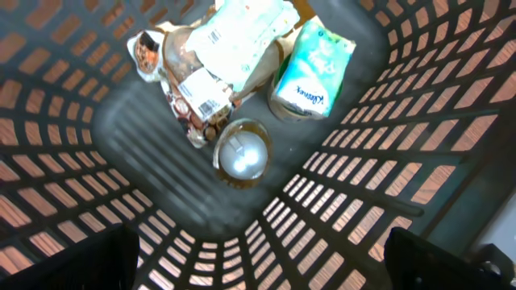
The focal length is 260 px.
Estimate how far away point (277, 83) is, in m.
0.24
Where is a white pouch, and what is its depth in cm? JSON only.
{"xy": [241, 32], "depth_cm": 28.2}
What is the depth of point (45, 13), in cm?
18.4
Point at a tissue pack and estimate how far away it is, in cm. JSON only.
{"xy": [310, 68], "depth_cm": 22.5}
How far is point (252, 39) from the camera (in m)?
0.28
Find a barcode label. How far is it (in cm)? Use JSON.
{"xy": [205, 92], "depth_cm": 29.1}
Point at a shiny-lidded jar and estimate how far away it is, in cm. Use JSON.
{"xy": [240, 153], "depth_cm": 16.4}
